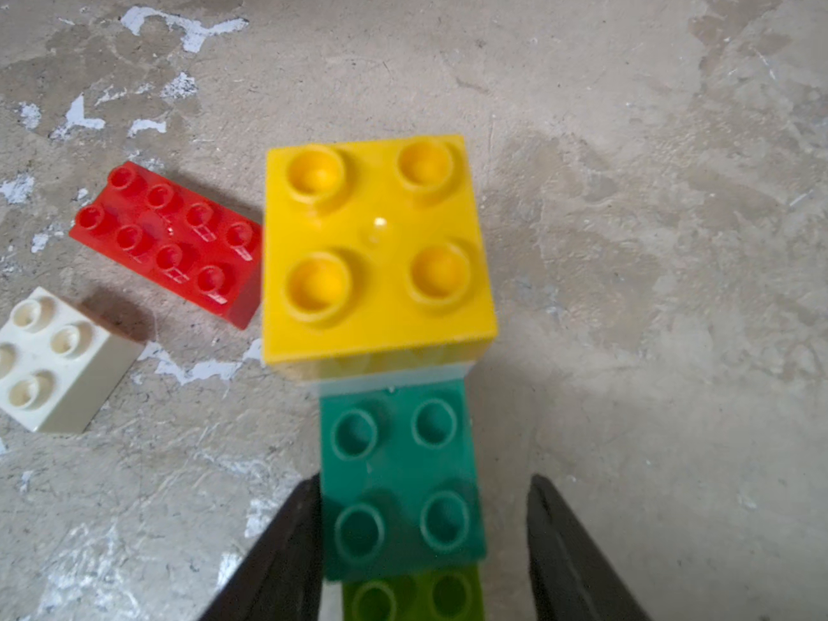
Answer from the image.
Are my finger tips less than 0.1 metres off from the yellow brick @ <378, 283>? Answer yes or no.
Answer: yes
